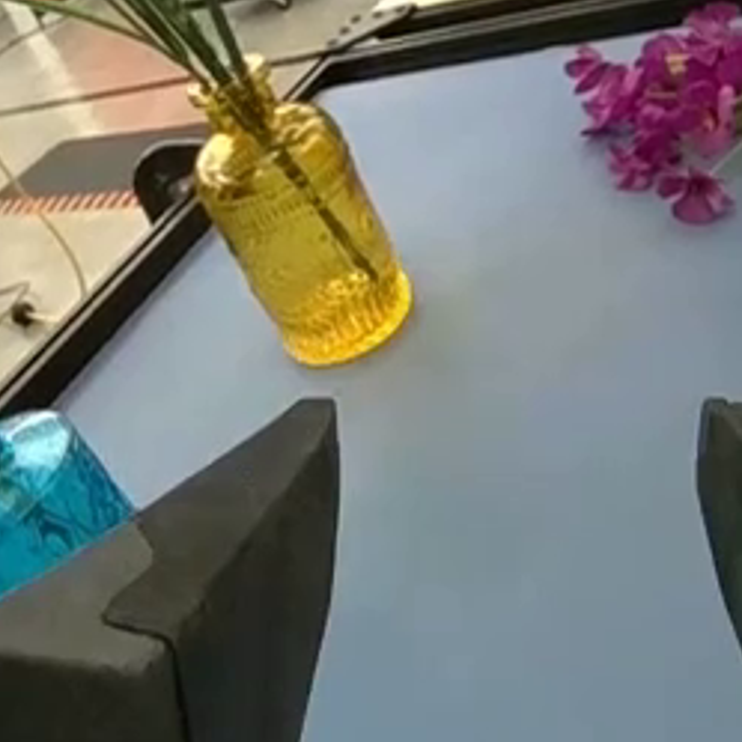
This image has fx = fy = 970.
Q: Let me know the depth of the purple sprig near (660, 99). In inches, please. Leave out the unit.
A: 18.0
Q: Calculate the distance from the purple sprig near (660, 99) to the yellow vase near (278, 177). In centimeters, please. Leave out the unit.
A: 19.0
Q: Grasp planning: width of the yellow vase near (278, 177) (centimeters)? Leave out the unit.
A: 5.9
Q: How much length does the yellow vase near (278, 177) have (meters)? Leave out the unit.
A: 0.122
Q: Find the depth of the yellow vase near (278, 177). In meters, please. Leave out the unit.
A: 0.379
